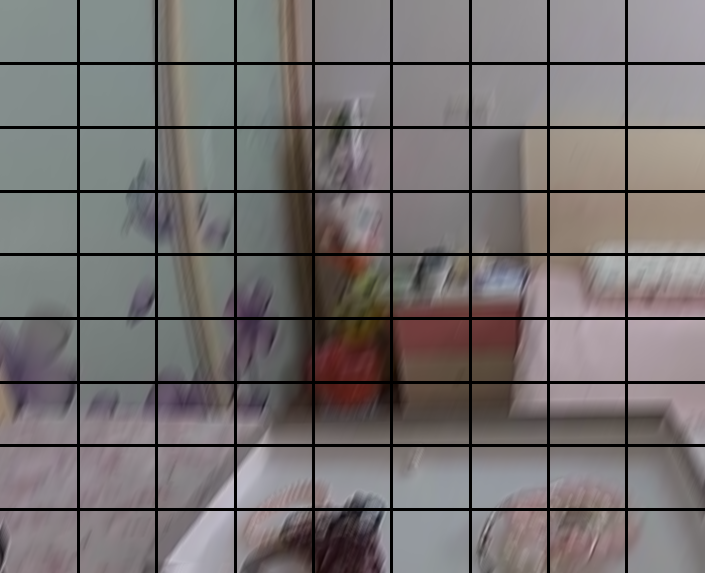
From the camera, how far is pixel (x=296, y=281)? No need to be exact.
About 2.5 meters.

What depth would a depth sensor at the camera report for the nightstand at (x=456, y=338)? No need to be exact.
About 2.1 meters.

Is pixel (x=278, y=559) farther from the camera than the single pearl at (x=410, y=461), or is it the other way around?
The single pearl at (x=410, y=461).

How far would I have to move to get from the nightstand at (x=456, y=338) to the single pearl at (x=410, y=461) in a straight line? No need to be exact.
About 1.7 meters.

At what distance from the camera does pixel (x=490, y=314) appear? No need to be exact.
About 2.1 meters.

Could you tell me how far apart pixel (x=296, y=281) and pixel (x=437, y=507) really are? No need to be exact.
About 2.1 meters.

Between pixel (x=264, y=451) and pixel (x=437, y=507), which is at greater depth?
Pixel (x=264, y=451).

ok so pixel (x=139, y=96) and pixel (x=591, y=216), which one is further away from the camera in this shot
Pixel (x=591, y=216).

